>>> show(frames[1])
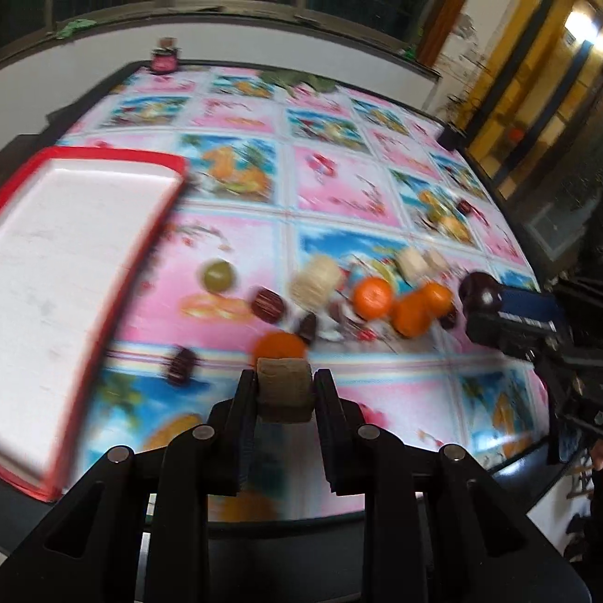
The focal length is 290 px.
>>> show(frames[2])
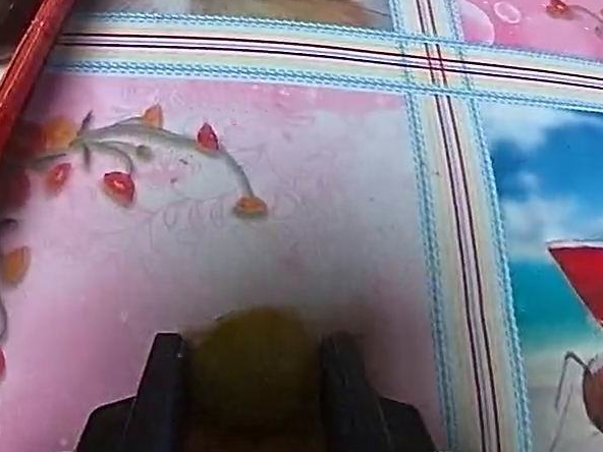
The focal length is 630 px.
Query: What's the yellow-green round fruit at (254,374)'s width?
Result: Approximately 2.3 centimeters
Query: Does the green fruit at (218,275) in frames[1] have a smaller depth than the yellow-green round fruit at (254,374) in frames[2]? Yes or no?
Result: No
